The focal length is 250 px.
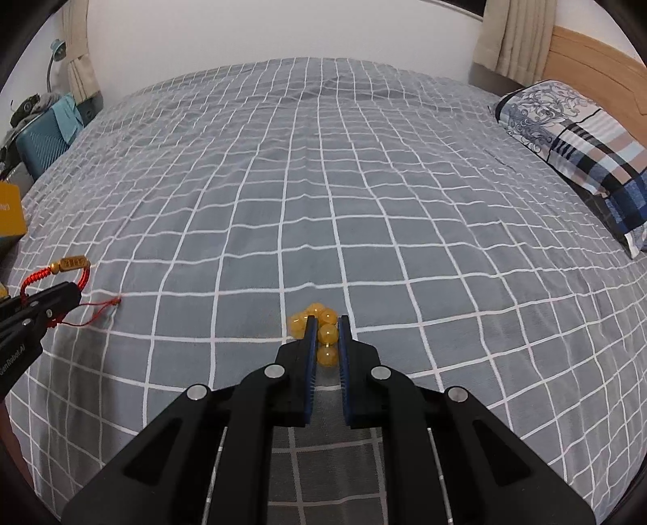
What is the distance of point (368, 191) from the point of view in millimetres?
269

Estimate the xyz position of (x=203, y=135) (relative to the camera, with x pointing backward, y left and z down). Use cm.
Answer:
(-39.9, 25.1, -25.3)

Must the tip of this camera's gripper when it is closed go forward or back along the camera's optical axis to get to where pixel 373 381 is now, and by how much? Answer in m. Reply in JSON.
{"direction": "back", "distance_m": 0.062}

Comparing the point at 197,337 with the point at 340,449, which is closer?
the point at 340,449

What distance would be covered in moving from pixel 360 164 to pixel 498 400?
310 millimetres

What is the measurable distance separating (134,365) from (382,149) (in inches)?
16.10

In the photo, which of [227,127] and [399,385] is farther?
[227,127]

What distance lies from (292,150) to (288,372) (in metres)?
0.338

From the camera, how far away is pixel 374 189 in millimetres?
272

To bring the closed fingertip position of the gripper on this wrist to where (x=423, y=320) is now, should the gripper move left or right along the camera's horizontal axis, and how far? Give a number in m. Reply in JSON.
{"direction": "right", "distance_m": 0.065}

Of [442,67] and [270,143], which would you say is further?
[442,67]

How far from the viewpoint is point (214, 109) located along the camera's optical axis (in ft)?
1.651

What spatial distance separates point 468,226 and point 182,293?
27.6 centimetres

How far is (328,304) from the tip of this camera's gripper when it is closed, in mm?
41

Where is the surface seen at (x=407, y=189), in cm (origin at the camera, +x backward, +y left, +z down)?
(-27.5, -9.1, -8.7)

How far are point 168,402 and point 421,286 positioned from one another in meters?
0.200

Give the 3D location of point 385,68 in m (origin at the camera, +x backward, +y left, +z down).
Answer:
(-0.685, -0.198, -0.706)

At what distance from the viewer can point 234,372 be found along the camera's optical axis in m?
0.136

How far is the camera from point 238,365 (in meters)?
0.139

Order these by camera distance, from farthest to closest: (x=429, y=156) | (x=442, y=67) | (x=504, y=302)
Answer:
(x=442, y=67), (x=429, y=156), (x=504, y=302)

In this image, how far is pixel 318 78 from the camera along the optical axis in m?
0.589

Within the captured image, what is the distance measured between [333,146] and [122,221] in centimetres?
31.7

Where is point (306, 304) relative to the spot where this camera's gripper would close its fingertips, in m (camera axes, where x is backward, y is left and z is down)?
(-0.040, 0.017, -0.008)

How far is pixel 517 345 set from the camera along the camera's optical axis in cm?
15.1

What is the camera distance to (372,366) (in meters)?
0.076

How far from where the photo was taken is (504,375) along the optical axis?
136 millimetres

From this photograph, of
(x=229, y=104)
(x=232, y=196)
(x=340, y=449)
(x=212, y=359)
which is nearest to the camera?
(x=340, y=449)
